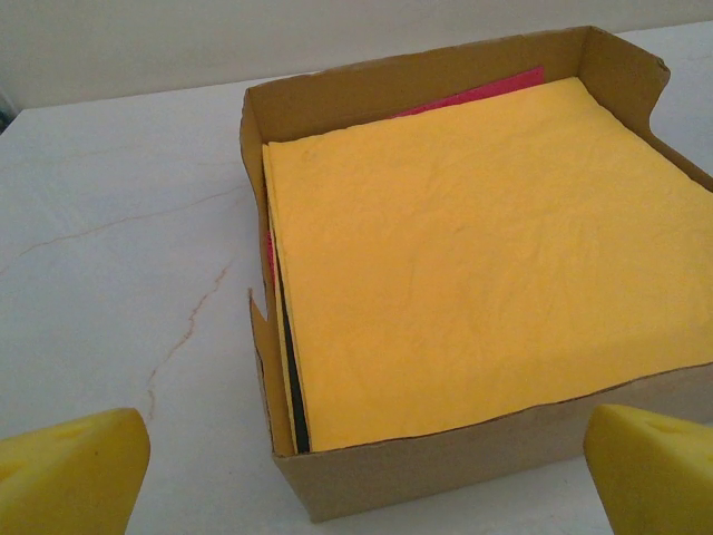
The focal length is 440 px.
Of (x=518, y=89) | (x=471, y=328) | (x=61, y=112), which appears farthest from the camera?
(x=61, y=112)

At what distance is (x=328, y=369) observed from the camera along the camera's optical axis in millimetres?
161

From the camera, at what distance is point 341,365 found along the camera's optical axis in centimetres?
16.2

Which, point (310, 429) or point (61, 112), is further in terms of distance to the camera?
point (61, 112)

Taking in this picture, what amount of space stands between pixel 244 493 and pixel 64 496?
0.093 m

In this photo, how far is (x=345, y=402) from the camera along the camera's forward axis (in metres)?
0.152

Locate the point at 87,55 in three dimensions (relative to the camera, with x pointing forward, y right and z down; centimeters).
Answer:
(38.5, -24.0, -18.8)

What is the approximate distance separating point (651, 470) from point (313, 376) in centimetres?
10.9

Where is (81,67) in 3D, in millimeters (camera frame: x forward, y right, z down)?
(392, -249, -180)

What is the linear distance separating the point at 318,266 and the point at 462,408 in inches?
3.37

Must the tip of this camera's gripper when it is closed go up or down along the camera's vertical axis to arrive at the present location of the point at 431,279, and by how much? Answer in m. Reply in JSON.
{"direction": "up", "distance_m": 0.030}

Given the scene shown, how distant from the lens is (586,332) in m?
0.162

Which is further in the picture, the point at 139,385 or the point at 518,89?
the point at 518,89

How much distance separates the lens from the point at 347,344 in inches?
6.59

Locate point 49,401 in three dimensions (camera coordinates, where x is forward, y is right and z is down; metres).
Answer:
(0.184, -0.130, 0.057)

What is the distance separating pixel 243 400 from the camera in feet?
0.579

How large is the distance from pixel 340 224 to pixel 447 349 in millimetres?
82

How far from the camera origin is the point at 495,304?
0.174m

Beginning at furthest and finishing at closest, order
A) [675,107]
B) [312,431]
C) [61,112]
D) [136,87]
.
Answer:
[136,87], [61,112], [675,107], [312,431]

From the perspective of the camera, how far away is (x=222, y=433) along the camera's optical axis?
16.8 cm

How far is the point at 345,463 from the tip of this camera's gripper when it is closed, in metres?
0.020

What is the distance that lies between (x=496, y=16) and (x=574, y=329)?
0.344m

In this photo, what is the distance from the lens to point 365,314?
0.577ft

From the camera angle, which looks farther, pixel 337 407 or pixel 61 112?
pixel 61 112

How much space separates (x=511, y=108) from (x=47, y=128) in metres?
0.355

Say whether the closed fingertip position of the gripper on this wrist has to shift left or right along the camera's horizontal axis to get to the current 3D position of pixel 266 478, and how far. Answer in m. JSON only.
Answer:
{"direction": "left", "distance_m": 0.034}

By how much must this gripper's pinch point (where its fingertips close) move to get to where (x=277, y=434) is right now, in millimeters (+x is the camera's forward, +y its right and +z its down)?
(26, -23, 11)
